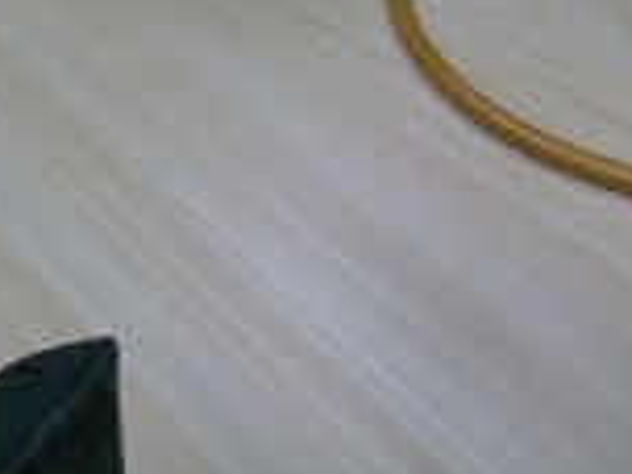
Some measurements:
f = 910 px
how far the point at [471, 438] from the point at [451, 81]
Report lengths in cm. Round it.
9
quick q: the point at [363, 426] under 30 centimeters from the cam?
Yep.
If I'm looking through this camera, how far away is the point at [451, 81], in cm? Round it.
21
